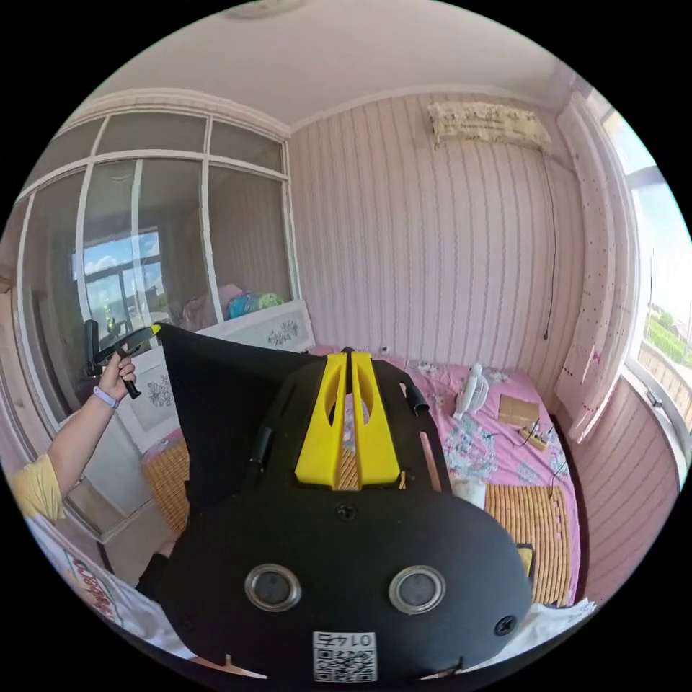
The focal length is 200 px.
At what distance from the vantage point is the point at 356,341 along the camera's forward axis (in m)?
1.884

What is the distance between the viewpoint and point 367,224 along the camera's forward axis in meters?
1.420

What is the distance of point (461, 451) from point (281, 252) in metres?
2.123

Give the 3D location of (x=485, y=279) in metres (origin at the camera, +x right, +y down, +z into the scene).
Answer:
(1.024, -0.551, 1.238)

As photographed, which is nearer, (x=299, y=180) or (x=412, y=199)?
(x=412, y=199)

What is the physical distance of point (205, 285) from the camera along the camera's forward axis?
127.7cm

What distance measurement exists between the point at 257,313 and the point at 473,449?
1723mm

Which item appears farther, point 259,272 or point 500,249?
point 259,272

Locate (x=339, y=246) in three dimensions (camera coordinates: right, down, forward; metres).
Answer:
(-0.068, -0.924, 1.602)

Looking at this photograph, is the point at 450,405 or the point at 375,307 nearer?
the point at 450,405

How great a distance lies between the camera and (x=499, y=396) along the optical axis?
1.144 meters

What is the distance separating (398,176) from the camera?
3.756ft

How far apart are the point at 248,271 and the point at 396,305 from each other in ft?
4.351

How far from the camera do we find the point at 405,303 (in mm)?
1539

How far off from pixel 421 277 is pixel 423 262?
0.116 m

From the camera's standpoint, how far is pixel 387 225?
1.357m

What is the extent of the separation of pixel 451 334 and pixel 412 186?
1181mm

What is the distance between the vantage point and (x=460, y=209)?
3.630ft

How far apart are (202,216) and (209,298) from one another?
643 mm

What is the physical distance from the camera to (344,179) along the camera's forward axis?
133.3 centimetres

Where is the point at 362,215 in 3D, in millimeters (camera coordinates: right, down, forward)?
(117, -1108, 1410)
